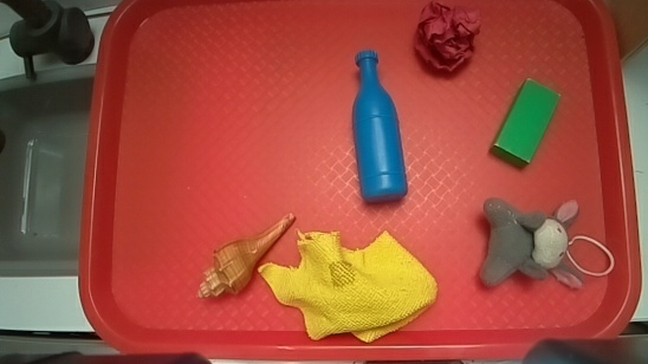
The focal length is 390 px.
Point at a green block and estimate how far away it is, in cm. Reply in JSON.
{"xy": [526, 122], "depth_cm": 28.5}
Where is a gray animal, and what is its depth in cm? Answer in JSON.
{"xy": [520, 245], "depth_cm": 26.3}
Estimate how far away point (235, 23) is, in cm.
31.6
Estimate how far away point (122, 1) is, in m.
0.312
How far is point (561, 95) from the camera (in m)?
0.287
